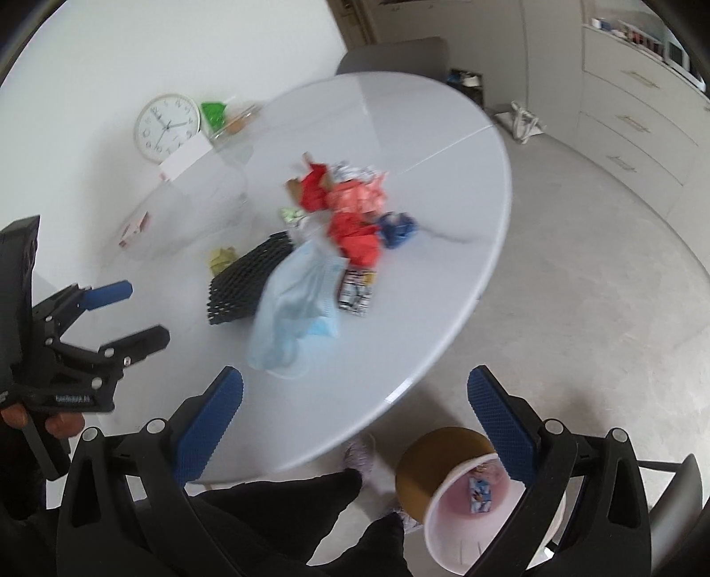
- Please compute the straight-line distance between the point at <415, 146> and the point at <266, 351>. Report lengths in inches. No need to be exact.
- 15 inches.
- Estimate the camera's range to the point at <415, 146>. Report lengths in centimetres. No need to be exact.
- 41 centimetres.
